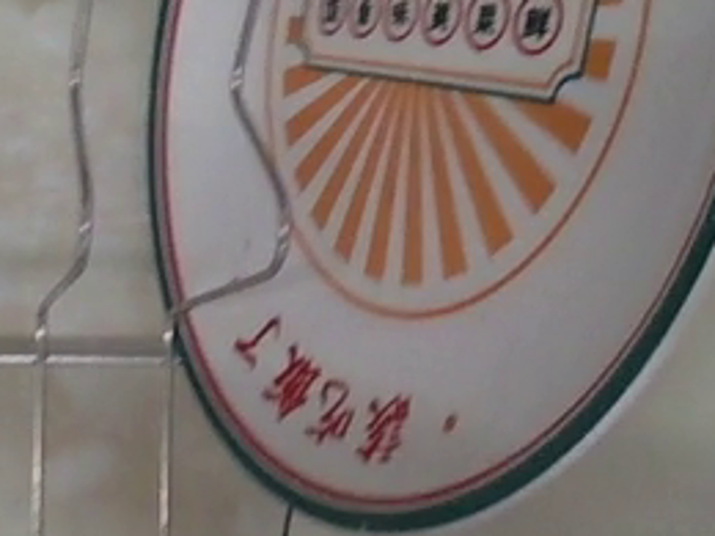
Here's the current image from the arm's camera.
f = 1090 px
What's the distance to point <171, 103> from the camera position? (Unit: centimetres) 27.2
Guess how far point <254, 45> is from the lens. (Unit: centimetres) 25.4
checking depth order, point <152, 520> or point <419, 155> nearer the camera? point <419, 155>
